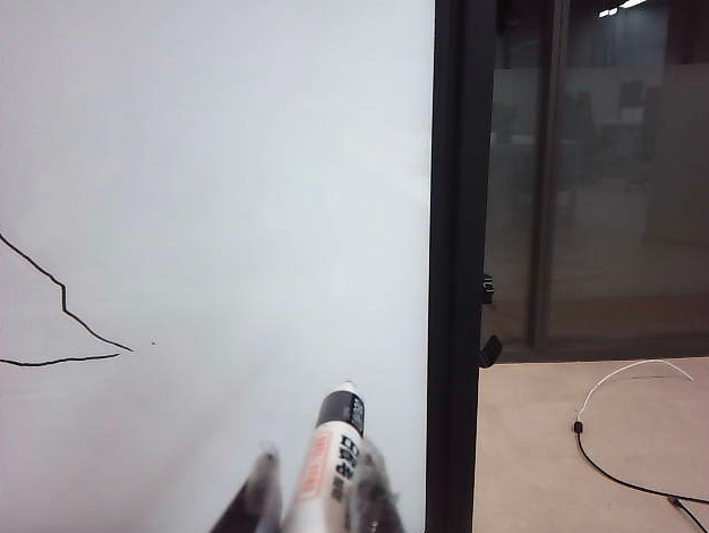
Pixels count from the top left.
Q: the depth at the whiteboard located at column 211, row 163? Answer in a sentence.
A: The range from the camera to the whiteboard located at column 211, row 163 is 34.9 cm.
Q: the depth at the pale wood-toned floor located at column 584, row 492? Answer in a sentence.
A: The range from the camera to the pale wood-toned floor located at column 584, row 492 is 150.1 cm.
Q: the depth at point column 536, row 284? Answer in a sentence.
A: The range from the camera to point column 536, row 284 is 216.4 cm.
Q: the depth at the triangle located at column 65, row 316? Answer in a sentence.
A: The range from the camera to the triangle located at column 65, row 316 is 37.9 cm.
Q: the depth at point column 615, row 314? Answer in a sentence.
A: The range from the camera to point column 615, row 314 is 219.3 cm.
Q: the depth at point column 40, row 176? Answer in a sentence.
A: The range from the camera to point column 40, row 176 is 34.8 cm.
